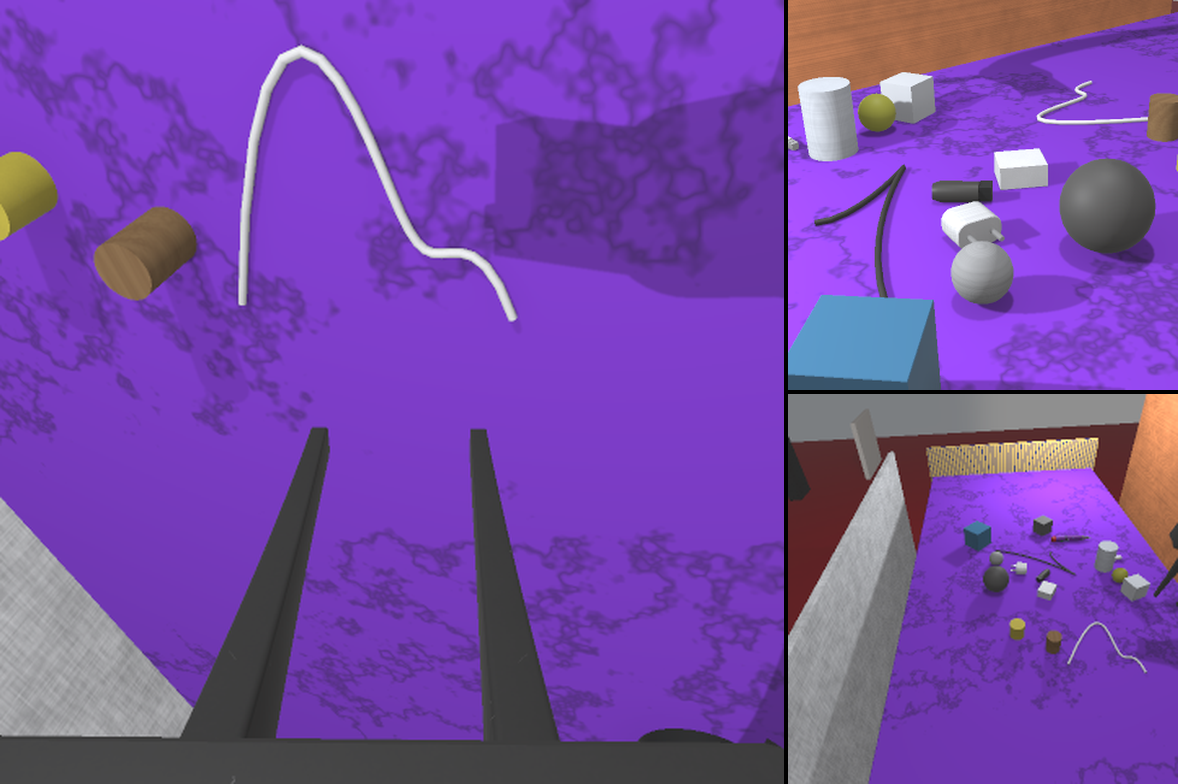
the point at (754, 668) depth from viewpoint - 0.434 metres.
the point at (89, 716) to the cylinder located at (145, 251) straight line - 0.743 metres.
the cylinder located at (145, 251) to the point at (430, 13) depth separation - 0.081 metres.
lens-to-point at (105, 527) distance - 0.612 metres.
